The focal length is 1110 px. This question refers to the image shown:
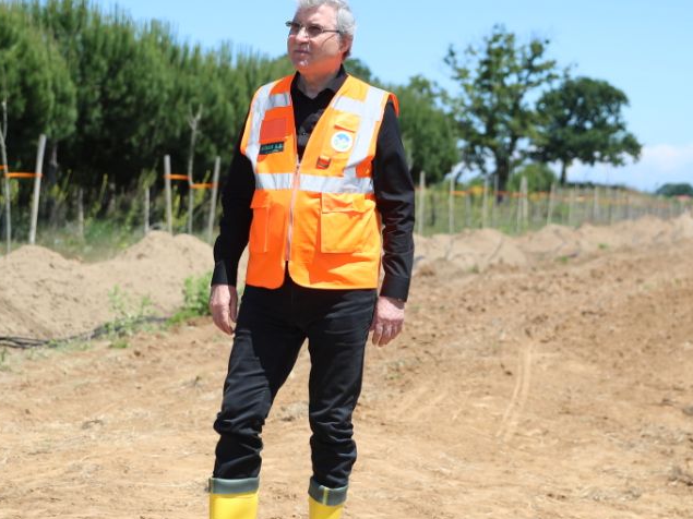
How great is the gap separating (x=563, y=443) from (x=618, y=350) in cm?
372

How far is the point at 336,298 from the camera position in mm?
3947

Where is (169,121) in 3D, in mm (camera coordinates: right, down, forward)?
(-3840, -3005, 24182)

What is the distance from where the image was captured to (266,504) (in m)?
5.42

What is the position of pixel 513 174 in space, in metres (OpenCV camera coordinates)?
(9.06, -4.59, 60.04)

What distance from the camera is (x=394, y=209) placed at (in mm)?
4013

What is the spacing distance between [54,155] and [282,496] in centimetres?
1670

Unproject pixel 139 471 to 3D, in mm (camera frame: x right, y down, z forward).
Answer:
(-1082, 1106, 5880)

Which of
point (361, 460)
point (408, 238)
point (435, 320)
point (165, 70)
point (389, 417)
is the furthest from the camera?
point (165, 70)

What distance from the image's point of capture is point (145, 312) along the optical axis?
1309cm

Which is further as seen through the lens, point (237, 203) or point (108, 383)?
point (108, 383)

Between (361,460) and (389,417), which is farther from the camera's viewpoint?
(389,417)

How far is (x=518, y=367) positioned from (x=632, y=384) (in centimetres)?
103

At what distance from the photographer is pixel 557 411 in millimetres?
8711

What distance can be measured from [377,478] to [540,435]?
220cm

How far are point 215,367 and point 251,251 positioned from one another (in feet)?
18.7

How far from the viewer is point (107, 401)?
28.1 feet

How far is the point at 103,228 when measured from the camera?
2178 centimetres

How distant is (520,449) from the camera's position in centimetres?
754

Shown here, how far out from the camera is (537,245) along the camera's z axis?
30854mm

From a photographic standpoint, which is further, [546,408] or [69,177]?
[69,177]

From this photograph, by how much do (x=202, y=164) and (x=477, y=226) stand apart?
1191 cm

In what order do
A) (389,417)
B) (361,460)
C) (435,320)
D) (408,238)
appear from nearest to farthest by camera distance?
(408,238) → (361,460) → (389,417) → (435,320)
